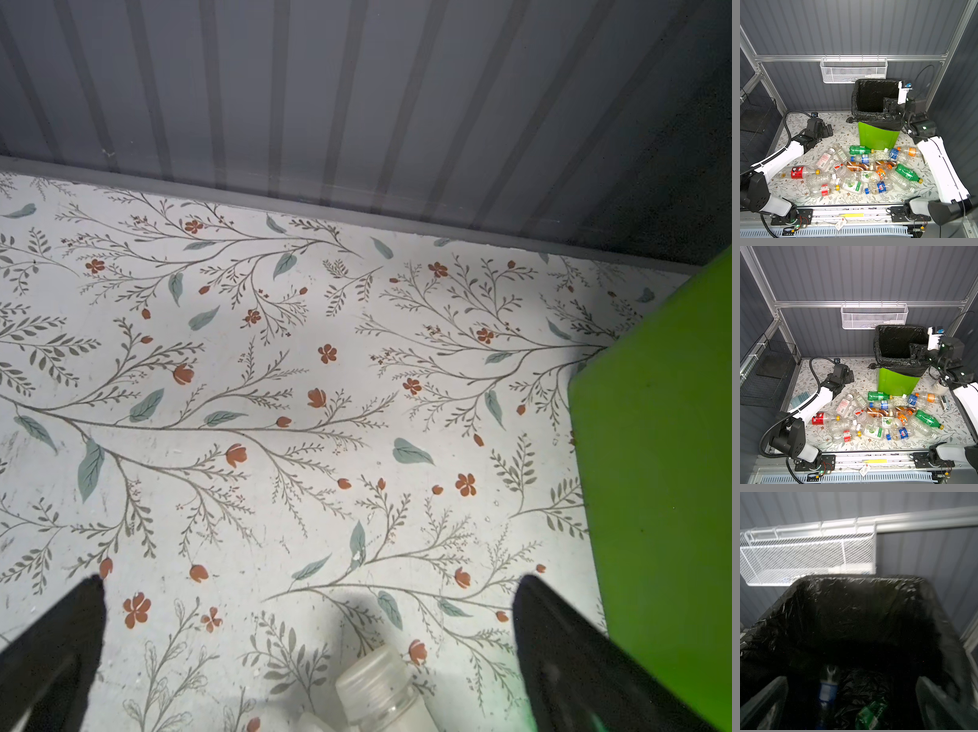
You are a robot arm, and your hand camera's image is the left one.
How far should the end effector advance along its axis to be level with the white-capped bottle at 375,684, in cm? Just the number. 6
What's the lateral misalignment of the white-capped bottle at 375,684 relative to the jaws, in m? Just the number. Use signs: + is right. 0.04
